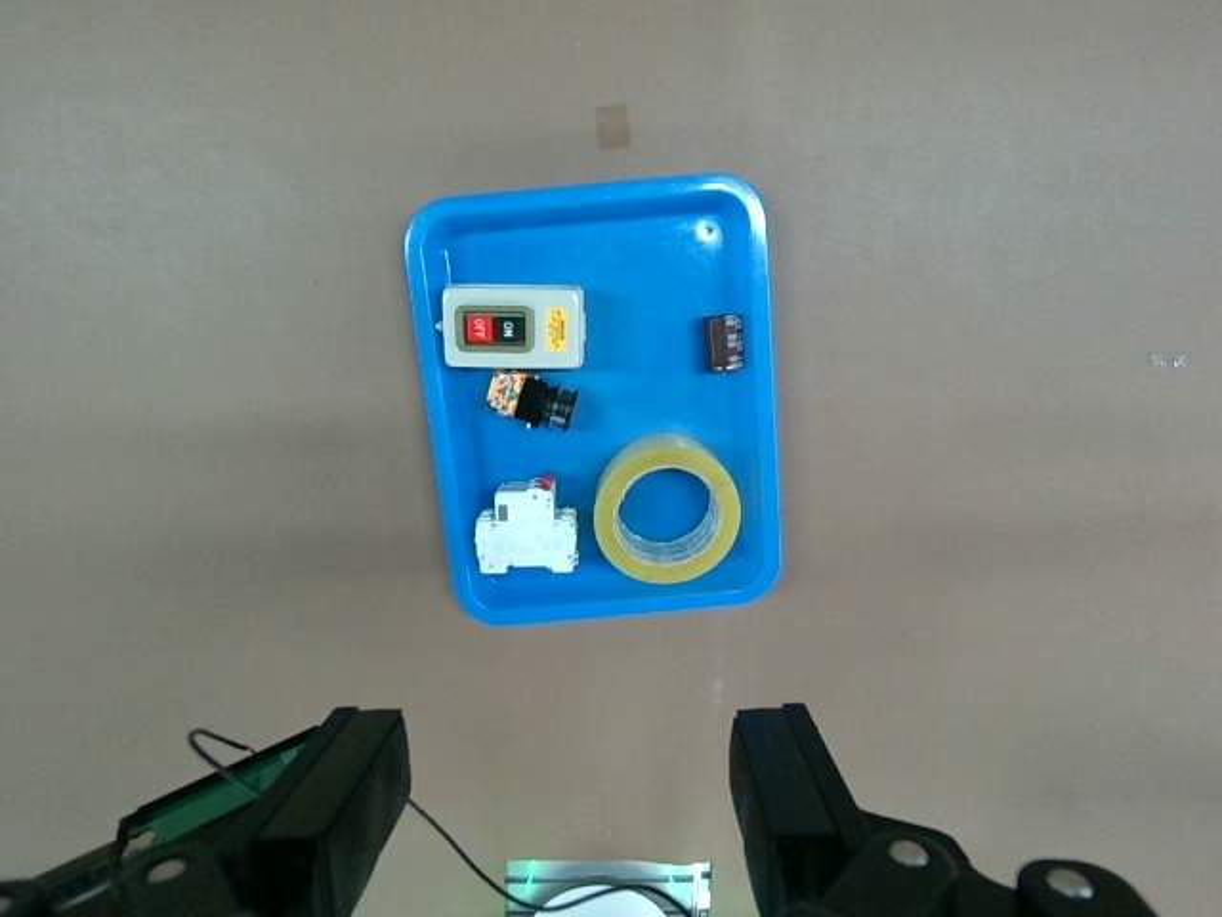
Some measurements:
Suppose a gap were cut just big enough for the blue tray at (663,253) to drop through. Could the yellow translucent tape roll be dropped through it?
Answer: yes
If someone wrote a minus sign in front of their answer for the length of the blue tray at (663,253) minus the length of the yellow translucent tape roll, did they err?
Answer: yes
